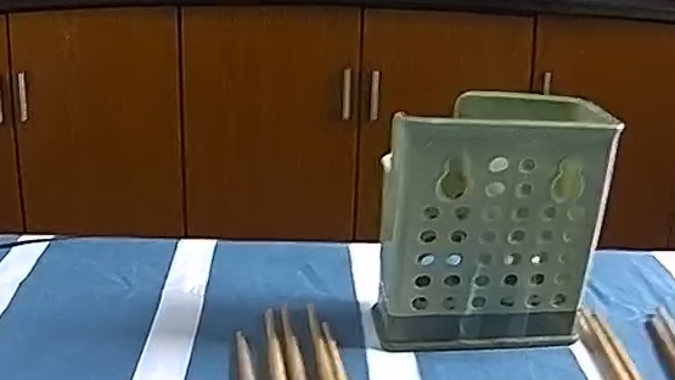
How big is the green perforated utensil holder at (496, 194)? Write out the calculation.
Actual size ≈ 15.2 cm
Edge pixels: (490, 346), (506, 93)
Size in pixels = √((506 − 490)² + (346 − 93)²) = 254 px
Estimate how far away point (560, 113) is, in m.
0.424
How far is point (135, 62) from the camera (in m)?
1.514
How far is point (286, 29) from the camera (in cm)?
147.9
